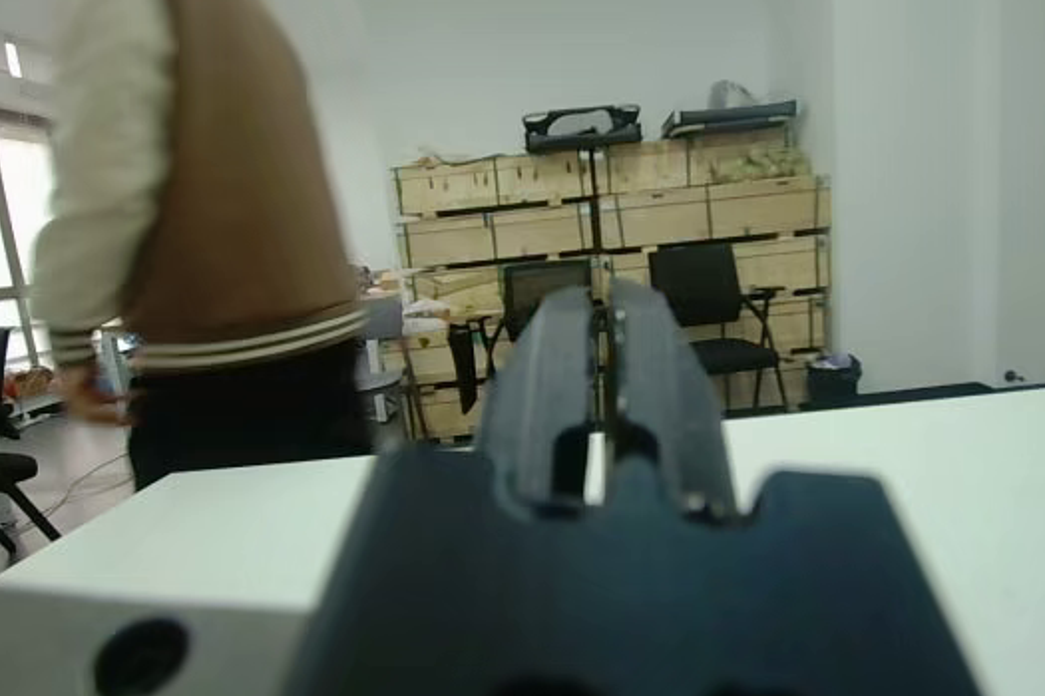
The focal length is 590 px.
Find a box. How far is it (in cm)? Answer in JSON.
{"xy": [432, 189], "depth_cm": 274.3}
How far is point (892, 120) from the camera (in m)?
2.390
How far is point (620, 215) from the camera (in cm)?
271.3
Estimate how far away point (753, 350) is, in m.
2.426
